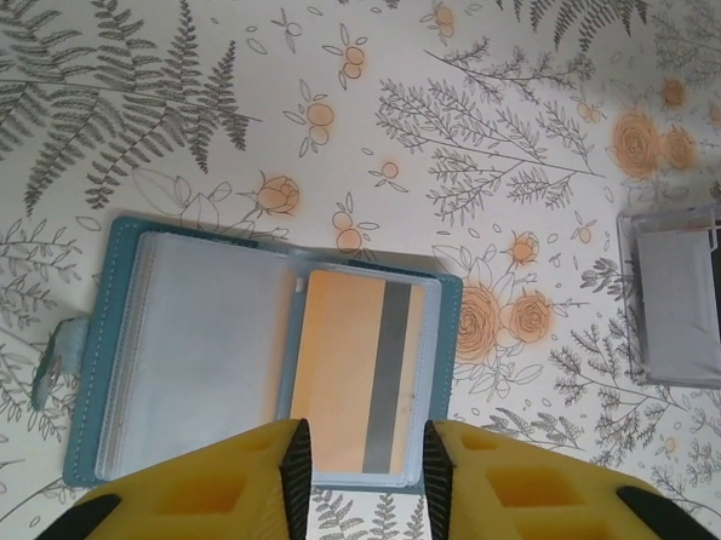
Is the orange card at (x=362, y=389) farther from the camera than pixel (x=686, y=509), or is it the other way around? pixel (x=686, y=509)
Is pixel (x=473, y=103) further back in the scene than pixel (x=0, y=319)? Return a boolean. True
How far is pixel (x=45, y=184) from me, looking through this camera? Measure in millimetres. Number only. 179
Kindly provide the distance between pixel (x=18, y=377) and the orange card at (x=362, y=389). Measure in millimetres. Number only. 133
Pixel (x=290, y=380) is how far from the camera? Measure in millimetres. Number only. 199
